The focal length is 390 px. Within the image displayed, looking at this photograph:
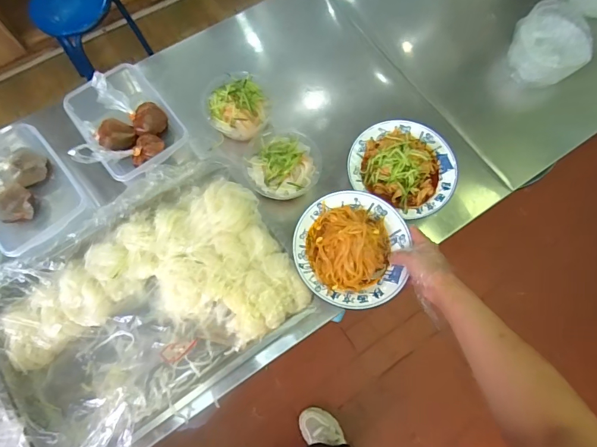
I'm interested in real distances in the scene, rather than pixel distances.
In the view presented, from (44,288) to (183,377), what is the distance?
267mm

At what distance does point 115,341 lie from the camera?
65.1 centimetres

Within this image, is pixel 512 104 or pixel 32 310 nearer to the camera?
pixel 32 310

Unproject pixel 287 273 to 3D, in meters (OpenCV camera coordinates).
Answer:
(-0.018, 0.082, 0.636)

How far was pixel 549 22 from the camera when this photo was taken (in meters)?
0.796

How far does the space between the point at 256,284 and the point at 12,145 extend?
52.4 cm

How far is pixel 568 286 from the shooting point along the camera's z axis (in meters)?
1.764

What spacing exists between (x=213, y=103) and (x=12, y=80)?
154.5cm

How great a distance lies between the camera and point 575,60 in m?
0.780

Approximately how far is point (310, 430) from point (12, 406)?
900mm

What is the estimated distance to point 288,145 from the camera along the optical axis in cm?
70.8

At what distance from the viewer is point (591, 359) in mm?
1650

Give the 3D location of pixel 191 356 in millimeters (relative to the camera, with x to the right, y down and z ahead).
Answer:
(-176, 220, 643)

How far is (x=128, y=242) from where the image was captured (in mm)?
661

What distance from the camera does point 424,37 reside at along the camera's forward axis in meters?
1.452

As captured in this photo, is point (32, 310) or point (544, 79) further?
point (544, 79)

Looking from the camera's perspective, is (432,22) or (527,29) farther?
(432,22)

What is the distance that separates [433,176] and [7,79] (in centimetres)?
191.0

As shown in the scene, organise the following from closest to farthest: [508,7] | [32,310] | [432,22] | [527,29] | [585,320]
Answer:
[32,310] → [527,29] → [508,7] → [432,22] → [585,320]

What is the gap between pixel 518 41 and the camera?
817 mm

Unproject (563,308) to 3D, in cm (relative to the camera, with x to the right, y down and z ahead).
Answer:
(119.6, 38.2, 175.7)

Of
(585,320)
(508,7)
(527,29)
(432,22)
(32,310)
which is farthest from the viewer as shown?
(585,320)

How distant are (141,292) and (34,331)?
169 millimetres
